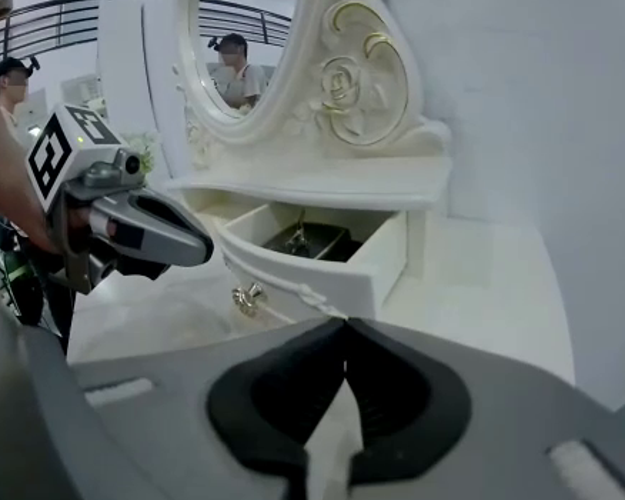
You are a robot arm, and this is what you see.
How far into the scene is the desk at 490,275, counting from the camera? Measure in centimetres. Digits only. Answer: 16.8
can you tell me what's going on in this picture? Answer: a gripper's view of a white, ornately carved piece of furniture with a mirror and an open drawer, with another handheld gripper on the left and a person in a dark cap nearby.
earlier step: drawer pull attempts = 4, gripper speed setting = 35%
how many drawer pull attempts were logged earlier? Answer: 4 attempts
how far pixel 530,319 from the desk at 490,275
Measure in centimetres. Digits only. Answer: 5.9
Tell me by how much pixel 514,223 is farther from the camera than pixel 531,105. Measure in centimetres. Digits only. Answer: 7.8
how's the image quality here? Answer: a bit soft, but fairly well lit
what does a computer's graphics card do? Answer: it processes and renders the images that get shown on the screen.
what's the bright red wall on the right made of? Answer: the wall on the right isn't red, it's a plain whitish color.
Length of the straight line joining pixel 210,293 and pixel 203,195? Measure in centimetres. Digits only. Answer: 36.8
